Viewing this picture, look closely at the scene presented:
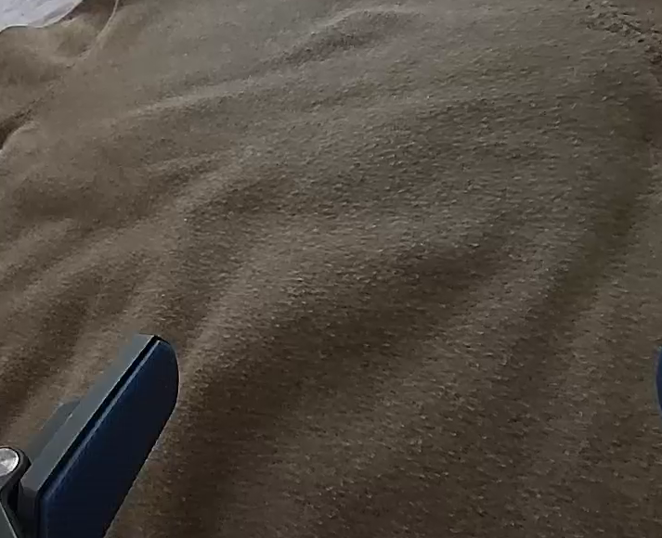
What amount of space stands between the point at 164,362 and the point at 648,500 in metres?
0.149

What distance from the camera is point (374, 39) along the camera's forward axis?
298 mm

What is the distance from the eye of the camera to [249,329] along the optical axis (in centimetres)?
21.3

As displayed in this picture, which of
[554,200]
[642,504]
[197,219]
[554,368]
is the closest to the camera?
[642,504]

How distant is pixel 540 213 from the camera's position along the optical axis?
0.211m

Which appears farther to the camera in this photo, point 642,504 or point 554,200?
point 554,200

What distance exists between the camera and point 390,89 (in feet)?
0.877

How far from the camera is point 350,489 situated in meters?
0.186

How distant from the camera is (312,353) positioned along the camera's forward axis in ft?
0.683

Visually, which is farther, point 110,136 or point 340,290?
point 110,136

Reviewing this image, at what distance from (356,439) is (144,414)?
0.102 meters

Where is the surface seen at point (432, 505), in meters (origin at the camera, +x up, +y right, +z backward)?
(-0.079, 0.031, -0.176)

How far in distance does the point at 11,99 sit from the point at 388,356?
1.168 feet

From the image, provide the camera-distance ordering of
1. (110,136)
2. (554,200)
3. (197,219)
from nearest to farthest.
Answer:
(554,200)
(197,219)
(110,136)

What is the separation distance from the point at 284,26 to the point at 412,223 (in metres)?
0.180

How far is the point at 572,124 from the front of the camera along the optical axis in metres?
0.224

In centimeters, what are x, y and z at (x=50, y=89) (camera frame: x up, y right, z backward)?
(12.2, -21.2, -37.2)

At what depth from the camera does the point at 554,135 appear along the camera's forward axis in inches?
8.83

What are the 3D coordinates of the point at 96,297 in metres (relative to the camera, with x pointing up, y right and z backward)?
(-0.017, -0.112, -0.257)

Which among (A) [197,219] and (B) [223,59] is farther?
(B) [223,59]

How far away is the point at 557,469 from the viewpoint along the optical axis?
0.167 m

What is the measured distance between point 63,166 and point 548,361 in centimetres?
28.4

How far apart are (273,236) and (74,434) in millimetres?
163
